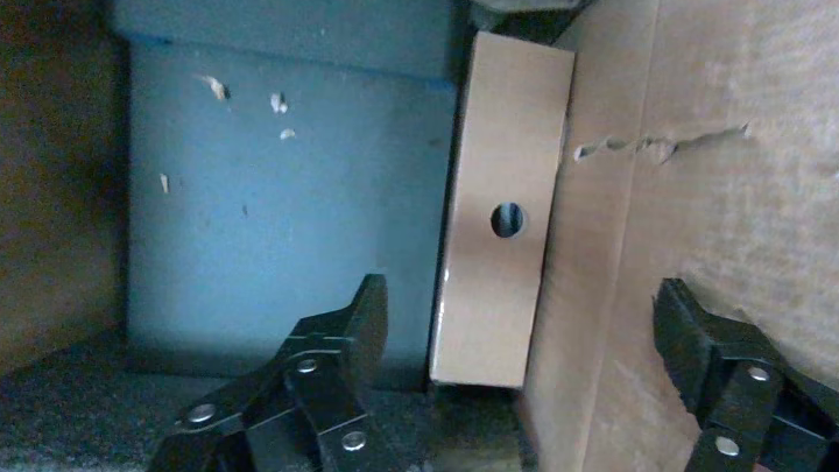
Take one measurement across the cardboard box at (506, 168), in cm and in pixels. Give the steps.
Physical size: about 18.4 cm
Edges: (474, 384), (525, 42)
Apparent size = sqrt((525 - 474)^2 + (384 - 42)^2) = 346 px
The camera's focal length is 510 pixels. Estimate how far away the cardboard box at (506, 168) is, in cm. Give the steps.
Depth = focal length * physical size / apparent size = 510 * 18.4 / 346 = 27.1 cm
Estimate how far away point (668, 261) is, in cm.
17.5
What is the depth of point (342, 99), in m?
0.275
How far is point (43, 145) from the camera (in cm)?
25.0
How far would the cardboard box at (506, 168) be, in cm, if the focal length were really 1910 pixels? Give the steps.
Depth = focal length * physical size / apparent size = 1910 * 18.4 / 346 = 101.6 cm
